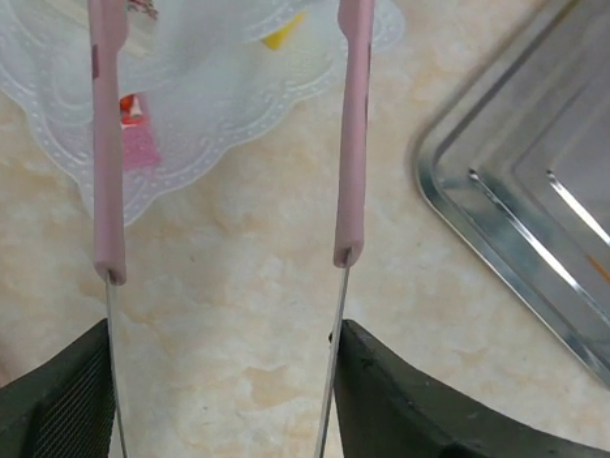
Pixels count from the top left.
Measure how far the metal tray @ (549, 176) is from the gripper's fingertips. Answer in a sentence.
I estimate 36.7 centimeters.
